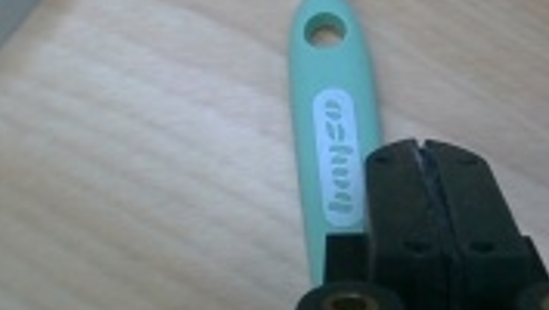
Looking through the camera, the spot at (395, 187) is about nine centimetres away.
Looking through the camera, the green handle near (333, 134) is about twelve centimetres away.
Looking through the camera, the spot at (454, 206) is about eight centimetres away.
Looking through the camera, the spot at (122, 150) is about thirteen centimetres away.
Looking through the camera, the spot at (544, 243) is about eleven centimetres away.
